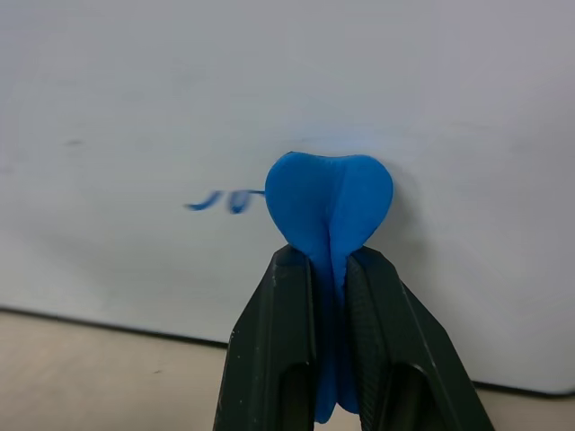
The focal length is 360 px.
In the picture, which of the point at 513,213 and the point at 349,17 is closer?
the point at 349,17

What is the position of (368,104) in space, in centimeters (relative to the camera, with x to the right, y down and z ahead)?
(2.2, -2.8, 9.0)

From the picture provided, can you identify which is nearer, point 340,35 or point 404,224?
point 340,35

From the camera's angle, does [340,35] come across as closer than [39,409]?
Yes

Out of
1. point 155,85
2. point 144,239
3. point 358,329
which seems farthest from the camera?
point 144,239

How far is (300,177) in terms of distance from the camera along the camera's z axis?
0.287 ft

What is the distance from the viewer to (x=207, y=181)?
0.111 m

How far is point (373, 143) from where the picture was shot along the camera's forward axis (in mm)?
96

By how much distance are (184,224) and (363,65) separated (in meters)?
0.076

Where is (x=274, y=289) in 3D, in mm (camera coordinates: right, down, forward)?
(-2, 15, 73)

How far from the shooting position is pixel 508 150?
8.9 centimetres

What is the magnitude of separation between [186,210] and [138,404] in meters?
0.093

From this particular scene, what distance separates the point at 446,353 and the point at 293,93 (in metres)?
0.069

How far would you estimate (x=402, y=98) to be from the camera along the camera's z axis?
0.287 feet

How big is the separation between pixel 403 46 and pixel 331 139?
2.9 cm

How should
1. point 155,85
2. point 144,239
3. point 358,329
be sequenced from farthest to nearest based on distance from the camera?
point 144,239 → point 155,85 → point 358,329

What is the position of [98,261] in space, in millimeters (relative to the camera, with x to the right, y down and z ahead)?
(-75, 19, 143)

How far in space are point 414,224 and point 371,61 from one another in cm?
4.9

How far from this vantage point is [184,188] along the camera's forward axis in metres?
0.114

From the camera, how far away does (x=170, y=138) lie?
0.344 ft

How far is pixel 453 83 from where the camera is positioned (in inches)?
3.27

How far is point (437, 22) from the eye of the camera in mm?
76

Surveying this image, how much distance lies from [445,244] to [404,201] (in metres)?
0.020
